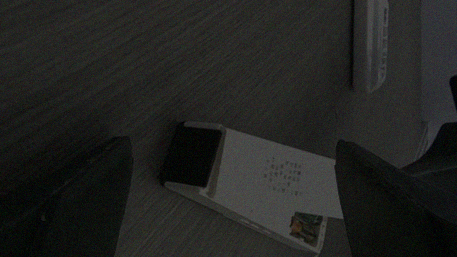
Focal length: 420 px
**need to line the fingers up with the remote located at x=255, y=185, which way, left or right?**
right

